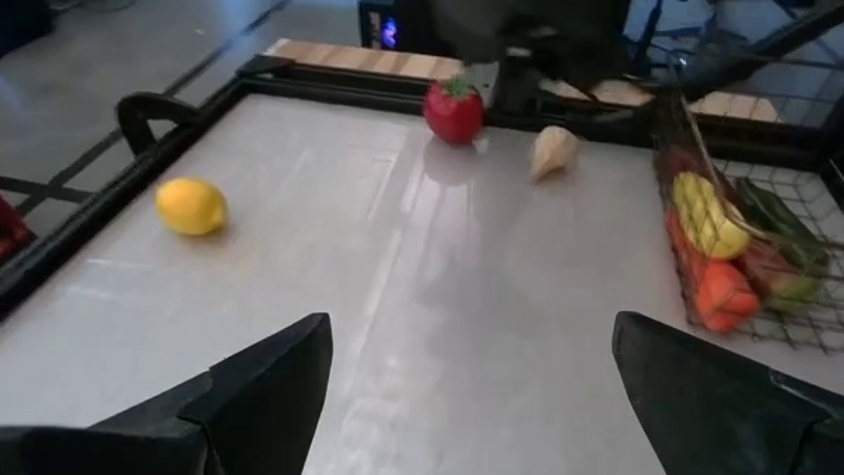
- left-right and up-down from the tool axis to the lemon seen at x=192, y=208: Left 0.221m, then down 0.040m.
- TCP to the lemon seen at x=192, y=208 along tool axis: 0.289m.
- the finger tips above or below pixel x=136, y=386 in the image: Above.
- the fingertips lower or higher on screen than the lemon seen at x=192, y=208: Lower.
